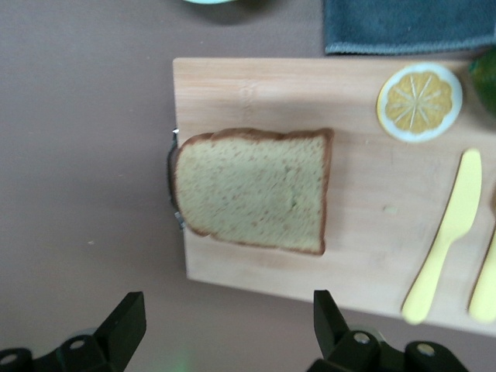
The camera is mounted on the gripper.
which one is more distant the bread or the lemon slice
Answer:
The bread
I'd like to know the width of the bread.
Answer:
14.2 centimeters
What's the range from the camera to the yellow knife?
Answer:
25.7 centimeters
